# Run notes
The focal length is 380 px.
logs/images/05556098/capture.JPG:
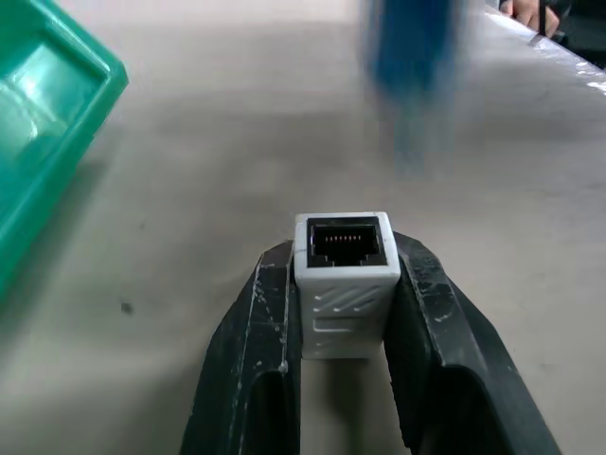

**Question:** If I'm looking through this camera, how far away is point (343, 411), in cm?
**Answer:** about 7.9cm

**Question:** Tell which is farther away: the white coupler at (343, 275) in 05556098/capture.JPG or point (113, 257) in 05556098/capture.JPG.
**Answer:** point (113, 257) in 05556098/capture.JPG

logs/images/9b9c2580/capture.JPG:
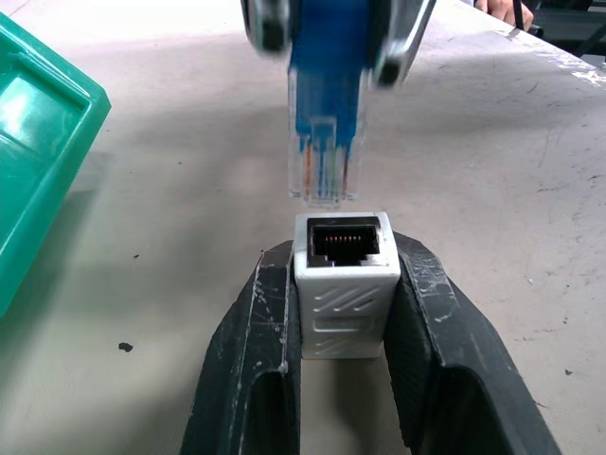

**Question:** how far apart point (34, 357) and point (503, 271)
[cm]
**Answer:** about 12.2cm

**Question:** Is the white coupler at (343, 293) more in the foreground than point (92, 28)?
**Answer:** yes

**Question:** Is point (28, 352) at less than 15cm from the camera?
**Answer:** yes

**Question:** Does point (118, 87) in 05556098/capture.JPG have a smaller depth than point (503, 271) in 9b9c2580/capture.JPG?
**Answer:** no

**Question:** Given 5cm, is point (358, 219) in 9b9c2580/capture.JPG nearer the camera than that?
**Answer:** no

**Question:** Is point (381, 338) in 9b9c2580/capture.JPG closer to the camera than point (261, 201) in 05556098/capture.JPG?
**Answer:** yes

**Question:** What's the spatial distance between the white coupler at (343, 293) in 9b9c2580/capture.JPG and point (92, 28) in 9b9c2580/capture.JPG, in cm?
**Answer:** about 28.6cm

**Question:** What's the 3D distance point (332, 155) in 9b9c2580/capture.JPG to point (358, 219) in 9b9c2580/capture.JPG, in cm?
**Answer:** about 1.7cm

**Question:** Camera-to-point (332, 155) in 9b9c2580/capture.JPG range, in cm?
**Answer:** about 7.5cm

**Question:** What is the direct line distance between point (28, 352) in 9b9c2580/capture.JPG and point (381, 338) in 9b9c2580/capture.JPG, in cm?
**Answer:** about 8.5cm

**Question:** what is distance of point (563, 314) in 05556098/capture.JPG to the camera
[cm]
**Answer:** about 9.4cm

